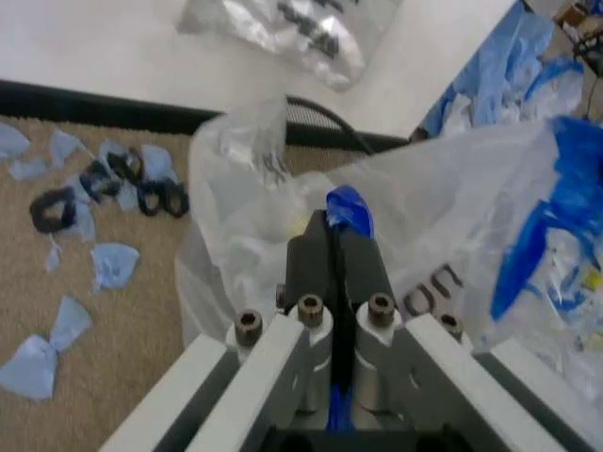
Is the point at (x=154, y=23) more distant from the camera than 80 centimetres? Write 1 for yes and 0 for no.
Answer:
0
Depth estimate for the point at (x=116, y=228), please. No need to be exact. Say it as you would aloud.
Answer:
forty-eight centimetres
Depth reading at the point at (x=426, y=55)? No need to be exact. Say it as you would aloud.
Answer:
sixty-seven centimetres
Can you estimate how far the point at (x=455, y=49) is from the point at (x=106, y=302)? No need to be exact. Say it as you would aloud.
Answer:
seventy-seven centimetres
